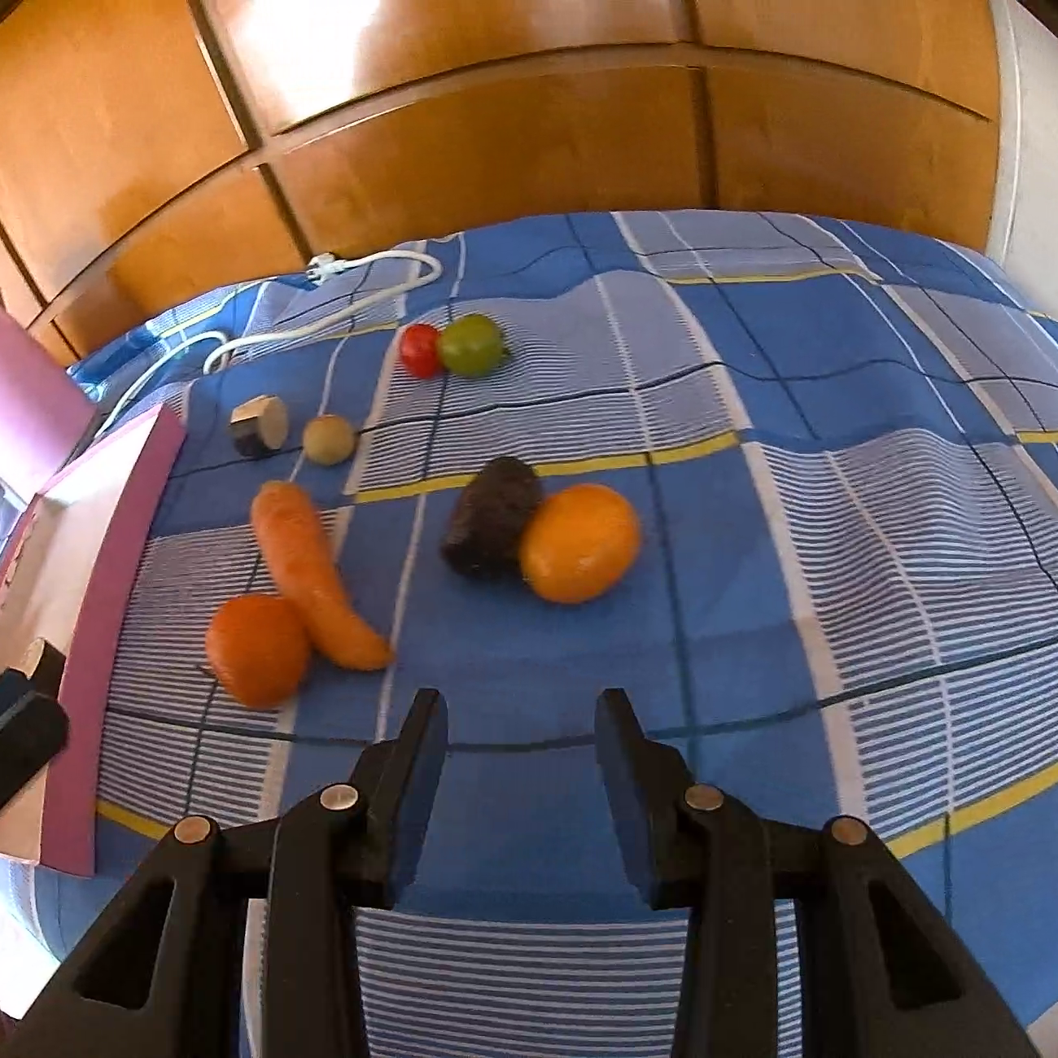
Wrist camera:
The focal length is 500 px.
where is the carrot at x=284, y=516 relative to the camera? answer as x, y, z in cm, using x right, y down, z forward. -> (-9.2, -2.0, 18.1)
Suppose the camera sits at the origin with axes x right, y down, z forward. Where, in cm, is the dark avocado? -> (-0.7, -1.9, 15.1)
